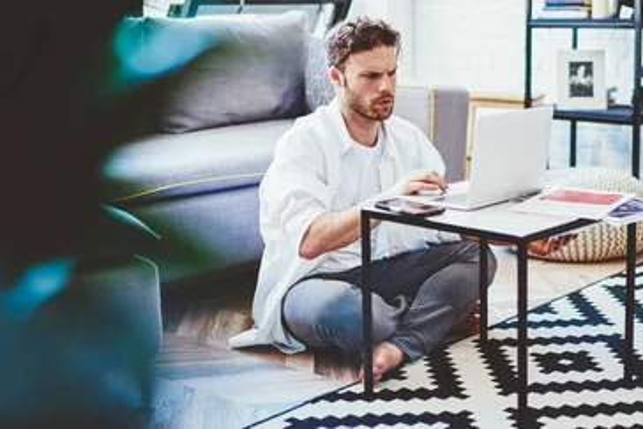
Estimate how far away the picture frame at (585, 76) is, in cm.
424.2
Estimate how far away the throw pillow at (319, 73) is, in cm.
388.5
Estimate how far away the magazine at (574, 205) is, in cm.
230.4
